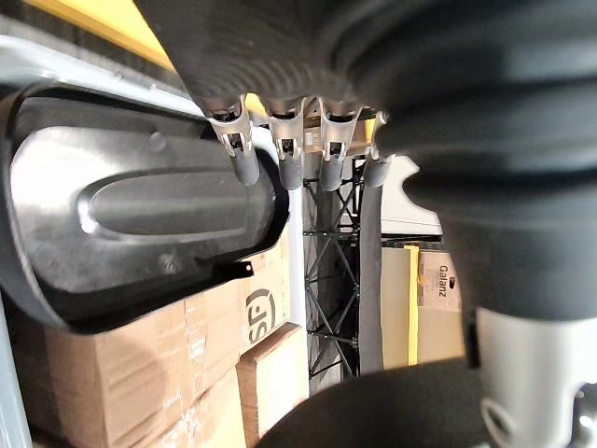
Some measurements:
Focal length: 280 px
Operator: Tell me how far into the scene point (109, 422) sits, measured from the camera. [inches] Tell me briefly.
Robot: In this image, the depth of point (109, 422) is roughly 7.6 in.
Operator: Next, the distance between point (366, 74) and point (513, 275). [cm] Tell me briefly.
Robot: In the real scene, point (366, 74) and point (513, 275) are separated by 5.1 cm, point to point.
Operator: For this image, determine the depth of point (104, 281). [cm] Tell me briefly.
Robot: From the viewpoint of this photo, point (104, 281) is 19.1 cm away.
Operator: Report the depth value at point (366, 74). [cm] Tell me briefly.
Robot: Point (366, 74) sits 6.3 cm from the camera.
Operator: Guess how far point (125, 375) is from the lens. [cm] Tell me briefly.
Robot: Point (125, 375) sits 20.3 cm from the camera.
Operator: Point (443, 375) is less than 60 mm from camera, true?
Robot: No
